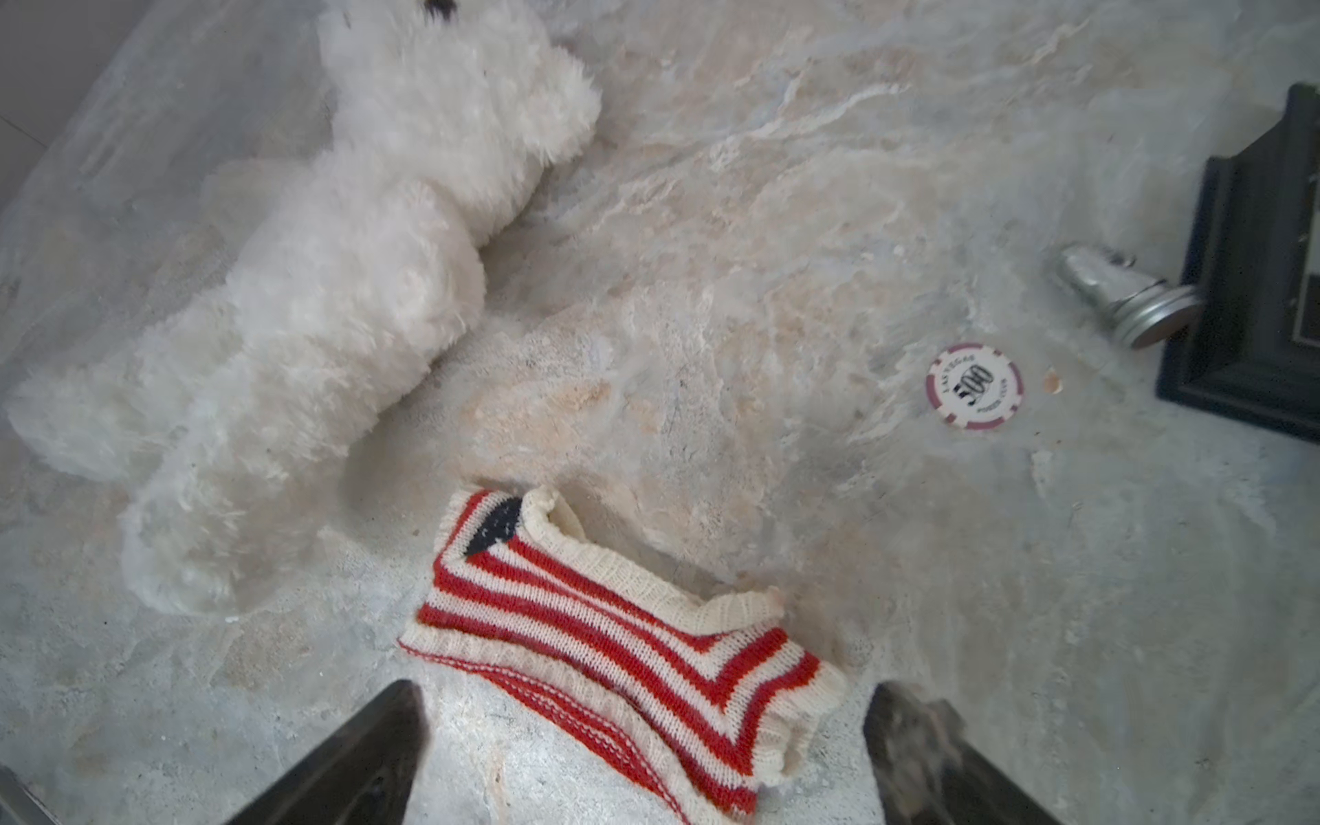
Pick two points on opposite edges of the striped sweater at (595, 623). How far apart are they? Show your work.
Actual size ≈ 19.5 cm
Opposite edges: (440, 527), (803, 752)
Size in the image = √((803 - 440)² + (752 - 527)²) = 427 px
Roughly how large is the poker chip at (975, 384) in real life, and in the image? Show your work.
Actual size ≈ 4.1 cm
Opposite edges: (943, 417), (1005, 355)
Size in the image = √((1005 - 943)² + (417 - 355)²) = 88 px
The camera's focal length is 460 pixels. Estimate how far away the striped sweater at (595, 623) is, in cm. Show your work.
Depth = focal length · actual size / size in the image = 460 · 19.5 / 427 = 21.0 cm
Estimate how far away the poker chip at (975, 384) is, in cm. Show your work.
Depth = focal length · actual size / size in the image = 460 · 4.1 / 88 = 21.4 cm
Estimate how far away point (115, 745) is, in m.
0.260
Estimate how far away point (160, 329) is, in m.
0.228
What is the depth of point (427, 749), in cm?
23.0
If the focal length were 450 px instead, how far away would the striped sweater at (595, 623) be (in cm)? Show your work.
Depth = focal length · actual size / size in the image = 450 · 19.5 / 427 = 20.6 cm
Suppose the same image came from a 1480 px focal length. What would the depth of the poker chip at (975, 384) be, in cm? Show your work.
Depth = focal length · actual size / size in the image = 1480 · 4.1 / 88 = 69.0 cm
